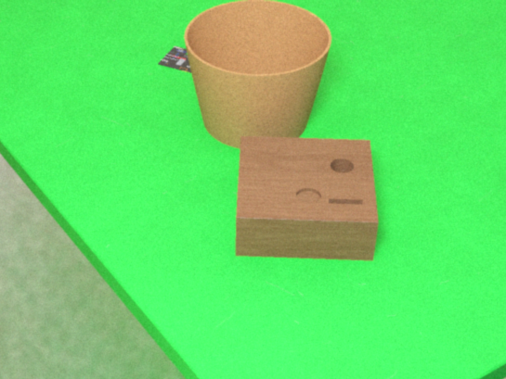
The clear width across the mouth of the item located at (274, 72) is 7 in.
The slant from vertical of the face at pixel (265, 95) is 9 deg.
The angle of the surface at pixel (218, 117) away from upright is 11 deg.
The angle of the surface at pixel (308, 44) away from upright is 10 deg.
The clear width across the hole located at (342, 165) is 1 in.
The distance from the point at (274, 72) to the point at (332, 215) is 13 in.
